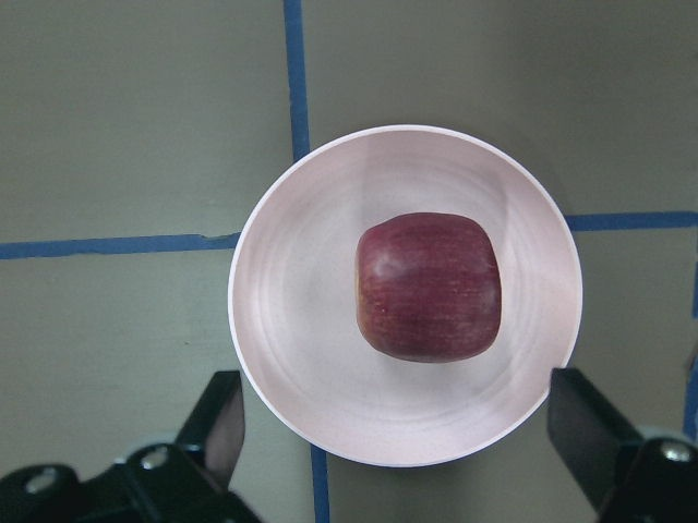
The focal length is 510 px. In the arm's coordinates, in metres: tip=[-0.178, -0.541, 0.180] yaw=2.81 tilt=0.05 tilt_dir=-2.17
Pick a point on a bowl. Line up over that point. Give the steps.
Bowl: at (372, 408)
Going straight down, the gripper lands at: (384, 318)
Offset right in the picture ~ -0.006 m
Offset up in the picture ~ -0.078 m
Picture right, in the arm's axes = (cos(yaw), sin(yaw)) = (cos(2.81), sin(2.81)) = (-0.946, 0.326)
Picture up, in the arm's axes = (-sin(yaw), cos(yaw)) = (-0.326, -0.946)
Move = offset right * picture right + offset up * picture up = -0.006 * (-0.946, 0.326) + (-0.078) * (-0.326, -0.946) = (0.031, 0.072) m
Goal = tip + move = (-0.178, -0.541) + (0.031, 0.072) = (-0.147, -0.469) m
Distance to move = sqrt(0.031**2 + 0.072**2) = 0.078 m
Already lined up (within 0.02 m)? 0.078 >= 0.02, so no
